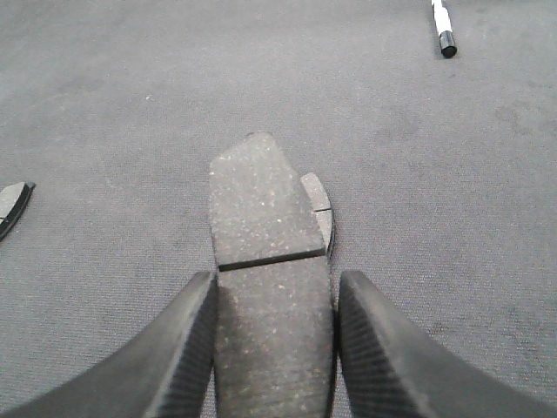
Input: Estimate how far the point at 426,275 lies from the point at 78,65 in the physical scene. Use centimetres. Roughly is fine. Digits only.
Output: 59
Input: Which one's nearer, the point at 78,65 or the point at 320,188?
Output: point at 320,188
Input: What distance separates the point at 140,385 from the camera? Use centimetres. Roughly is fine. Digits only.
Output: 7
Input: what depth is the point at 426,275 at
Use centimetres. Roughly is fine. Digits only.
Output: 33
Input: What is the depth value of the point at 281,338? Use centimetres. Roughly is fine. Digits only.
Output: 11
Input: Judging from the image, how far is the point at 54,16 from the point at 140,385? Use centimetres. Roughly is fine. Digits only.
Output: 91
Input: So how far away from us is the point at 228,379 in this picture? Use centimetres. Roughly is fine. Digits only.
Output: 11
